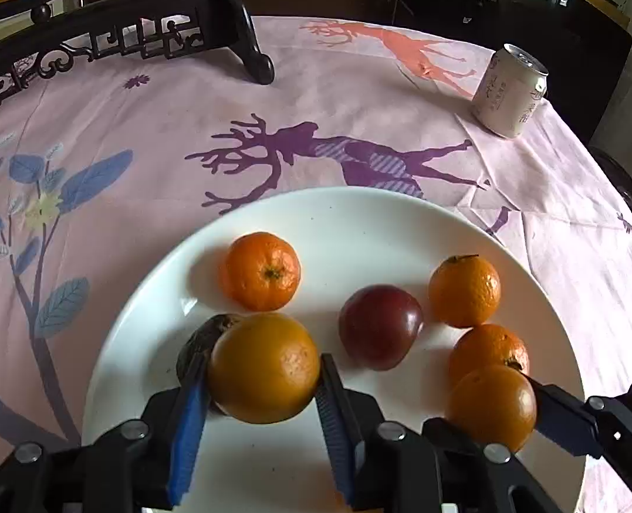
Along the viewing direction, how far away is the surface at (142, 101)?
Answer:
10.8 inches
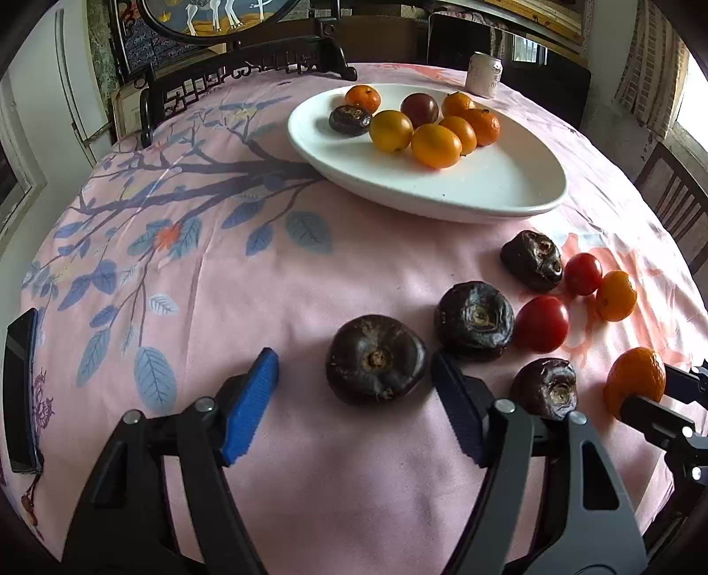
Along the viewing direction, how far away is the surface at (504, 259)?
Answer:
6.0 inches
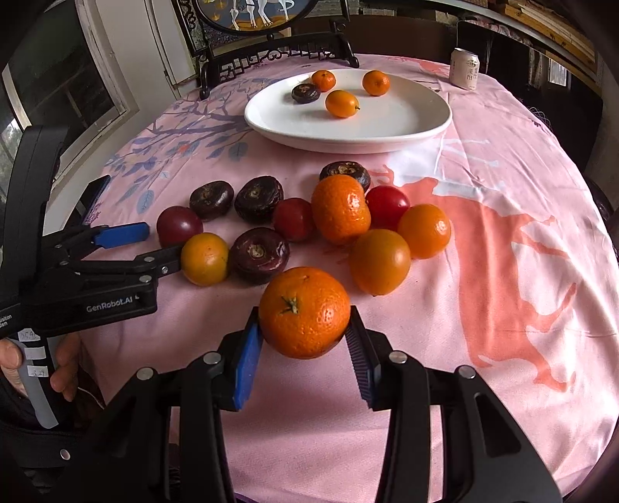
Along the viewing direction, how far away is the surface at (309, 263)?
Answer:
6.3 inches
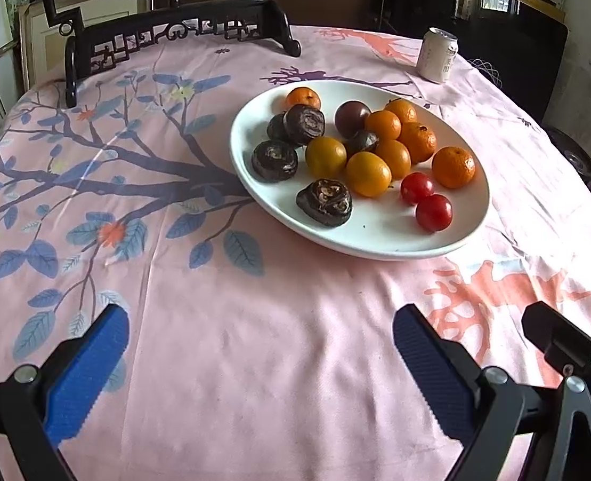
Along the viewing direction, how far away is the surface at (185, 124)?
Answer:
13.4 inches
